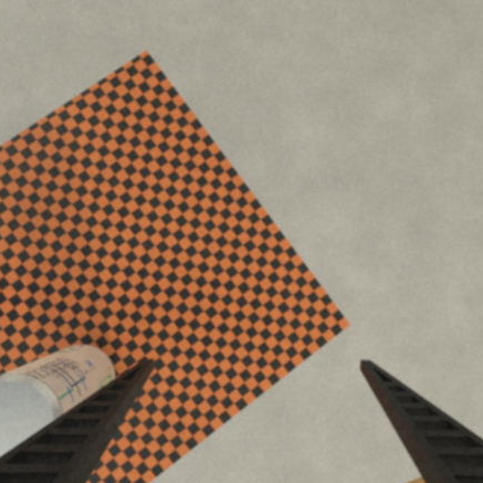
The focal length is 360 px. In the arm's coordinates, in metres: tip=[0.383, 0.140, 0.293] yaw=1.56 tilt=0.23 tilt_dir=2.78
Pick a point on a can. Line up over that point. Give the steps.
Can: pixel (30, 399)
Where the gripper would land: (240, 316)
Error right in the image: about -0.145 m
Error up in the image: about -0.044 m
Image right, in the arm's axes = (cos(yaw), sin(yaw)) = (cos(1.56), sin(1.56)) = (0.011, 1.000)
Image up, in the arm's axes = (-sin(yaw), cos(yaw)) = (-1.000, 0.011)
Move = error right * image right + error up * image up = -0.145 * (0.011, 1.000) + (-0.044) * (-1.000, 0.011) = (0.042, -0.145) m
New position = tip + move = (0.383, 0.140) + (0.042, -0.145) = (0.425, -0.005) m
Distance to move = sqrt(0.042^2 + (-0.145)^2) = 0.151 m
Lined up already (within 0.02 m)? 0.151 >= 0.02, so no
